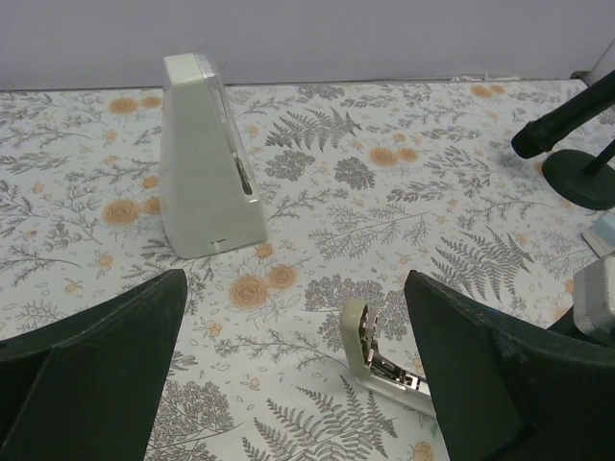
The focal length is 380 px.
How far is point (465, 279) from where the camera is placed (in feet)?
1.44

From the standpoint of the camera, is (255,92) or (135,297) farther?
(255,92)

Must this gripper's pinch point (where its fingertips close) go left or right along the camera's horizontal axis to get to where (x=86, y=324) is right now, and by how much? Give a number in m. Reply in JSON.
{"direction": "left", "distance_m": 0.049}

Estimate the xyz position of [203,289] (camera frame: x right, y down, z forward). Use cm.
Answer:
(-10.1, 5.8, 39.5)

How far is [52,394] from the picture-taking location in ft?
0.23

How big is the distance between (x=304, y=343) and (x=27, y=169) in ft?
1.31

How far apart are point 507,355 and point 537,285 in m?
0.44

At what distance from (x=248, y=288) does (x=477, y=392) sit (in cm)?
32.6

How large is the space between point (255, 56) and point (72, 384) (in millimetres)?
618

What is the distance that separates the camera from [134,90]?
57.0 cm

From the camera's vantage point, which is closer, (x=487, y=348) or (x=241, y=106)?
(x=487, y=348)

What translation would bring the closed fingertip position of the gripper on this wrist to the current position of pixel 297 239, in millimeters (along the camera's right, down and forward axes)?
(-2, -11, 297)

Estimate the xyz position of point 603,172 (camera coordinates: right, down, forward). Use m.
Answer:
(0.458, -0.093, 0.561)

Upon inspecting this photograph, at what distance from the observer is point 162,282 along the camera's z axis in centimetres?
12.6

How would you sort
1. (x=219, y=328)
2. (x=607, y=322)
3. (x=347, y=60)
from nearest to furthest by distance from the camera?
(x=607, y=322)
(x=219, y=328)
(x=347, y=60)

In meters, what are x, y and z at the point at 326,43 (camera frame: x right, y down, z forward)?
(0.043, -0.312, 0.615)

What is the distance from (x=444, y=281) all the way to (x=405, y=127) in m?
0.28

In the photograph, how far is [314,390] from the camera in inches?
13.75

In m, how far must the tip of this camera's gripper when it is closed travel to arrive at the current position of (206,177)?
0.22

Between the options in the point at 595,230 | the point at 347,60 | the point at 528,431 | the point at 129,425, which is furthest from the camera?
the point at 347,60

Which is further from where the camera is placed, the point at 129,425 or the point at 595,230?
the point at 595,230

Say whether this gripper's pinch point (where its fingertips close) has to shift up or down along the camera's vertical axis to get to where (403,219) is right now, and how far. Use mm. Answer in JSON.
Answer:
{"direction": "up", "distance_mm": 37}

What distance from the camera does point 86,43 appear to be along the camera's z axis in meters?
0.54

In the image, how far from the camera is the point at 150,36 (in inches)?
21.57

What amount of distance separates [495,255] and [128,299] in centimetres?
46.3

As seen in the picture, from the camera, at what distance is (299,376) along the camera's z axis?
355mm

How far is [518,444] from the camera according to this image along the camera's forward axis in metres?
0.08
